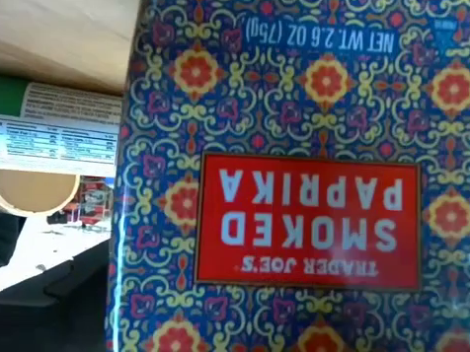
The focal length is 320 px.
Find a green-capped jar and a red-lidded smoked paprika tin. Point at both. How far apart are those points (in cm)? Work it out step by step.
Green-capped jar: pixel (23, 125), depth ≈ 10.9 cm
Red-lidded smoked paprika tin: pixel (318, 175), depth ≈ 5.6 cm
Offset across the image ≈ 9.1 cm
Depth offset = 10.9 - 5.6 = 5.3 cm
Straight-line distance = sqrt(offset across the image^2 + depth offset^2) = sqrt(9.1^2 + 5.3^2) = 10.5 cm
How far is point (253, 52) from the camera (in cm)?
5.7
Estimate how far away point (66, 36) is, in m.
0.09
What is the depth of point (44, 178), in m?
0.23
